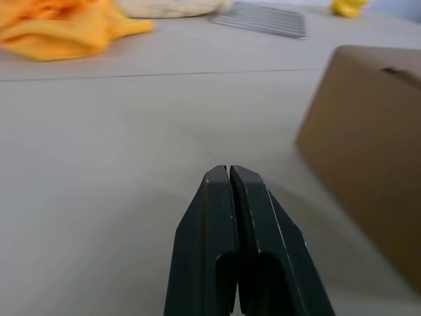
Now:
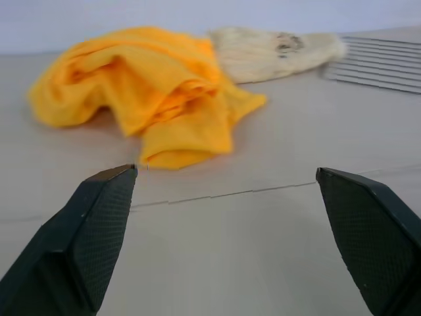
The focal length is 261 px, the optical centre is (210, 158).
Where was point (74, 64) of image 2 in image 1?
out of view
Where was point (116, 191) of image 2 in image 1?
on the gripper
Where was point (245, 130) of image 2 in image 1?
[126, 43]
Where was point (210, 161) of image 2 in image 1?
[84, 57]
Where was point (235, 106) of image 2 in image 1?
[119, 25]
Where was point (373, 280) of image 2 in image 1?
on the gripper
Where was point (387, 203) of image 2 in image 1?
on the gripper
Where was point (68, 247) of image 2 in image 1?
on the gripper
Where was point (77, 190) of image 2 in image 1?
on the gripper
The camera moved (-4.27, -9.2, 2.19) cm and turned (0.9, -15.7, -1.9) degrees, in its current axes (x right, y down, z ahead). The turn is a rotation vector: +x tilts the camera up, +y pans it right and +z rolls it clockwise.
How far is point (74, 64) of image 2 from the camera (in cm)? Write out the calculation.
In image 1: out of view, so can't triangulate
Depth by eye: about 25.1 cm
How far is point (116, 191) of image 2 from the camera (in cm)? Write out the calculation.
In image 1: it moves with the camera, so can't triangulate
Depth by eye: about 8.2 cm
